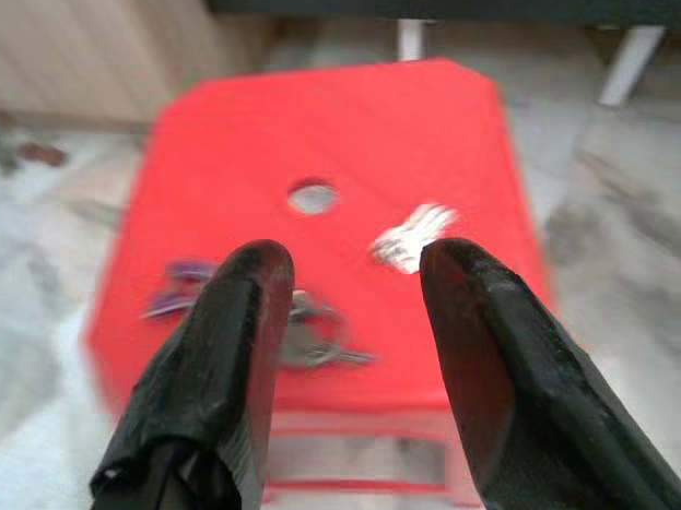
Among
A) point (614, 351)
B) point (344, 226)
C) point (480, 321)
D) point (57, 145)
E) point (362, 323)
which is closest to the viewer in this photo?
point (480, 321)

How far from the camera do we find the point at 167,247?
0.268 m

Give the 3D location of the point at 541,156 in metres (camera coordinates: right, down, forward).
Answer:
(0.386, -0.189, 0.837)

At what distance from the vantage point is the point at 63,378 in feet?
2.367

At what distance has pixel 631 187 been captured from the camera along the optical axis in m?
0.788

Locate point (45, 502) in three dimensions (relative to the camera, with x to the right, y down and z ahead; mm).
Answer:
(-419, 352, 623)

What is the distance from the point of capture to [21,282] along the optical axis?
2.711ft

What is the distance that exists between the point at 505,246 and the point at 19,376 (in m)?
0.829

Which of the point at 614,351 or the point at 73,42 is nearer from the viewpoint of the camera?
the point at 614,351

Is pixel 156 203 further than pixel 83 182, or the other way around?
pixel 83 182

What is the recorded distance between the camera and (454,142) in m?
0.288

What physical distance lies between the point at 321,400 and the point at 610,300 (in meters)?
0.642

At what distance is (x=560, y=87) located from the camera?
91.3cm

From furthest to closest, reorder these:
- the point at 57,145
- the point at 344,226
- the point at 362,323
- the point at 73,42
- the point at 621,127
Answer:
1. the point at 57,145
2. the point at 621,127
3. the point at 73,42
4. the point at 344,226
5. the point at 362,323

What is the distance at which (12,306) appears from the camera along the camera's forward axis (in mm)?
804

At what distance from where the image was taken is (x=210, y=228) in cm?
27.3

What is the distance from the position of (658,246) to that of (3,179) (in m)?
1.311

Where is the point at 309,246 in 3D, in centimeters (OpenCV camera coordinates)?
(-1.8, -0.5, 25.7)

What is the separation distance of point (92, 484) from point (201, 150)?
0.933ft

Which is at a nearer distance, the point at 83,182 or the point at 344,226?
the point at 344,226

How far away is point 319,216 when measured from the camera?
0.269 meters

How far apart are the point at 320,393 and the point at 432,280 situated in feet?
0.440
